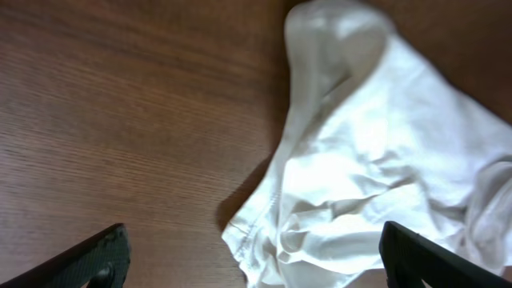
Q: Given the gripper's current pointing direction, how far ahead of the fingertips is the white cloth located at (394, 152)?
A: Around 11.1 cm to go.
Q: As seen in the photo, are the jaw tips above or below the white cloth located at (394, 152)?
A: The jaw tips appear below the white cloth located at (394, 152) in the photo.
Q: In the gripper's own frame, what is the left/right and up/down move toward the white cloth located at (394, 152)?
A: The gripper should go 10.9 cm to the right and 2.3 cm down.
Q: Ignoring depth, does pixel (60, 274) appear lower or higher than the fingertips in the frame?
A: In the frame, pixel (60, 274) appears lower than the fingertips.
